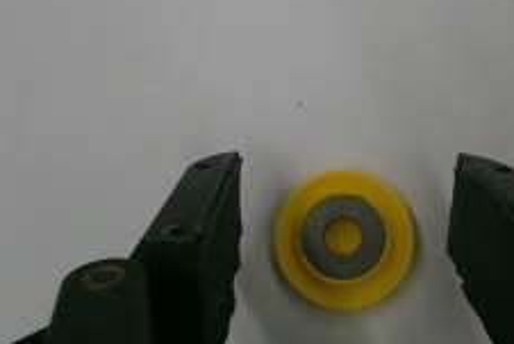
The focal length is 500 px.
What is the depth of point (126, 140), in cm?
12.3
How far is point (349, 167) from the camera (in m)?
0.117
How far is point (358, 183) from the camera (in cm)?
11.2
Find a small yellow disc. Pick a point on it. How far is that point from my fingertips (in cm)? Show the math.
Where the fingertips would meet: pixel (336, 181), depth ~ 11.2 cm
Small yellow disc: pixel (360, 292), depth ~ 10.6 cm
Ahead = object depth - fingertip depth = 10.6 - 11.2 = -0.6 cm
Right of the fingertips ~ 0.5 cm
Down from the fingertips ~ 2.4 cm
Distance = sqrt(ahead**2 + right**2 + down**2) = sqrt((-0.6)**2 + 0.5**2 + 2.4**2) = 2.5 cm
